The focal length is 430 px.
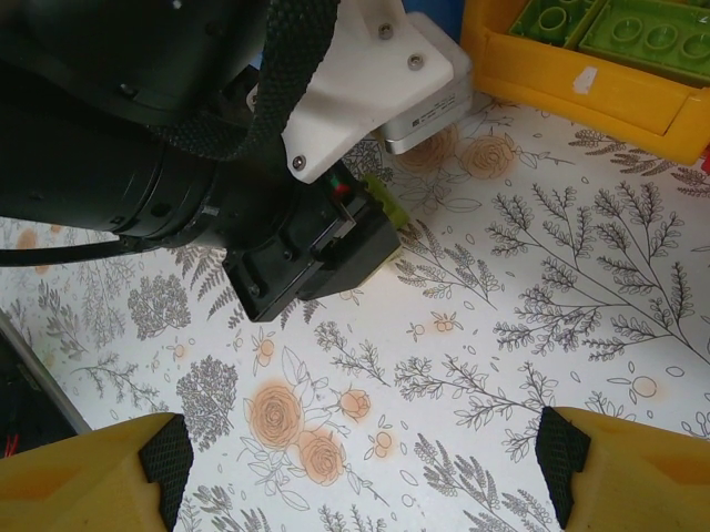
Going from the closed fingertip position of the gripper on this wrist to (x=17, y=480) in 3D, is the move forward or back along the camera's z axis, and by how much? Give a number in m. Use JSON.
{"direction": "back", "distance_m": 0.027}

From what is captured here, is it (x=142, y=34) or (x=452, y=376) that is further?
(x=452, y=376)

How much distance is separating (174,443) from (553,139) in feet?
0.75

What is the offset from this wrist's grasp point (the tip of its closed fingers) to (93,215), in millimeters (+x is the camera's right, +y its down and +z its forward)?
(-77, -50, 30)

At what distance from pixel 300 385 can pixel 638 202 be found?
0.21 m

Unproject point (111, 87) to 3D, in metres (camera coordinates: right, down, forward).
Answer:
(-0.050, -0.036, 0.087)

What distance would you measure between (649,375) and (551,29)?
0.572ft

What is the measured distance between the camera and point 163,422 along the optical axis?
84mm

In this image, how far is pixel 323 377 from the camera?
0.866 feet

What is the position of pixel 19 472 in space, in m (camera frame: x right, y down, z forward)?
(-0.054, 0.033, 0.068)

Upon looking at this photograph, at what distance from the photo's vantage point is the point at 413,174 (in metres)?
0.26

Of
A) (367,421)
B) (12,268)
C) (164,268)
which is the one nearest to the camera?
(367,421)

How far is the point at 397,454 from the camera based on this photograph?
23.5cm

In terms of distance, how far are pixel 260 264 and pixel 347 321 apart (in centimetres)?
9.6

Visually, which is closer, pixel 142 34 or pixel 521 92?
pixel 142 34

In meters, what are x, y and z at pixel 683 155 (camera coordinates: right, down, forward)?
(0.134, -0.045, 0.176)

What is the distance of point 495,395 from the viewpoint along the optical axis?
219 mm

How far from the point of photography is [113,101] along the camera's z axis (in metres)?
0.09

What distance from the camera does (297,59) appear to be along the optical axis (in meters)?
0.09

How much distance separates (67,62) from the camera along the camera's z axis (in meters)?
0.08

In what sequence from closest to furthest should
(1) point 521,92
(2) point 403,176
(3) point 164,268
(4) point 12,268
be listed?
(1) point 521,92 < (2) point 403,176 < (3) point 164,268 < (4) point 12,268

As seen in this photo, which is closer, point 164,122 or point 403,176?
point 164,122

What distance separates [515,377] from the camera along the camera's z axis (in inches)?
8.53

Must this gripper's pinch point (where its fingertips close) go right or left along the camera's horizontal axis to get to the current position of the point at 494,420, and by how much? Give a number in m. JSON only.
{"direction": "right", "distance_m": 0.067}

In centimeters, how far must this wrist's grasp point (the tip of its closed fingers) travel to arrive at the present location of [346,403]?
16.7

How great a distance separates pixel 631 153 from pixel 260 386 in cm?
25.1

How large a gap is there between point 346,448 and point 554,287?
0.475ft
